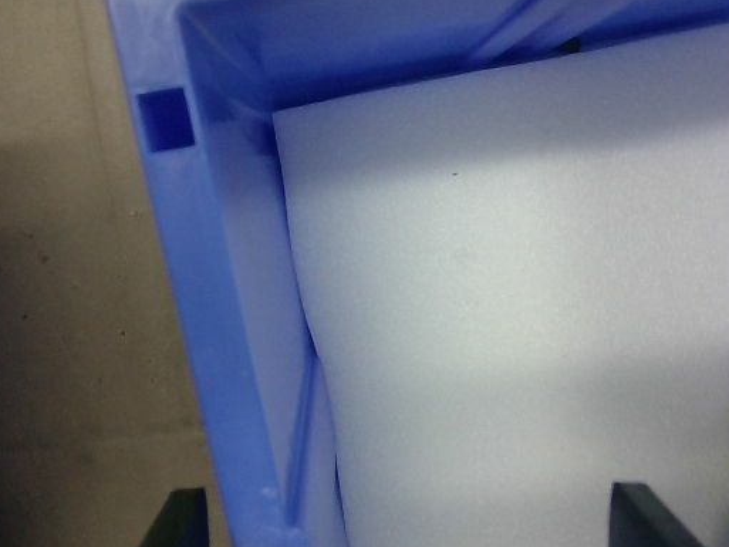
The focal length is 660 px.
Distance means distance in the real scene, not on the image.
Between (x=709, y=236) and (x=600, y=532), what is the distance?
0.380 ft

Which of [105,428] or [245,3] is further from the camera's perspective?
[105,428]

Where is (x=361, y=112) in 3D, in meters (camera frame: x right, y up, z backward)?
(-0.001, 0.054, -0.219)

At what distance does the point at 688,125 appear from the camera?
222 millimetres

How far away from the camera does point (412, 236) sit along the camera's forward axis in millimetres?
226

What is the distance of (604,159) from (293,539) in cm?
16.1

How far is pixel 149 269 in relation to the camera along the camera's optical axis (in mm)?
254

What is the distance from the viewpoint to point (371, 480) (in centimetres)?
24.2

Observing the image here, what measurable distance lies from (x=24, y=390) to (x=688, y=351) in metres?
0.253

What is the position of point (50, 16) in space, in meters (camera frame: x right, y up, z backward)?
(-0.115, 0.094, -0.238)

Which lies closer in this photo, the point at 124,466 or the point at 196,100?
the point at 196,100

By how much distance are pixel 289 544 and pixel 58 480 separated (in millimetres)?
177

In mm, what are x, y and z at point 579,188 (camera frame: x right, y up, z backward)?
(73, 29, -225)

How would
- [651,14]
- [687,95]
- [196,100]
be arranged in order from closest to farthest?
[196,100], [651,14], [687,95]

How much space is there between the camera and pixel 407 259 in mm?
228

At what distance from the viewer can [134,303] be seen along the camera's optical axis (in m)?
0.256

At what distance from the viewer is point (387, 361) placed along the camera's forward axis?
234 millimetres

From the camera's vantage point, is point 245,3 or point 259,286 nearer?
point 245,3

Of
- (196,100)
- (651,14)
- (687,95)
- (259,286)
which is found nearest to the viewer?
(196,100)

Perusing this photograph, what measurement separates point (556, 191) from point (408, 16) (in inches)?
3.94

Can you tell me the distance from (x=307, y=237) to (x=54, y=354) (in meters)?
0.116

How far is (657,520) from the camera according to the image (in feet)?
0.413

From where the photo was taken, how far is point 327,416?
8.66 inches
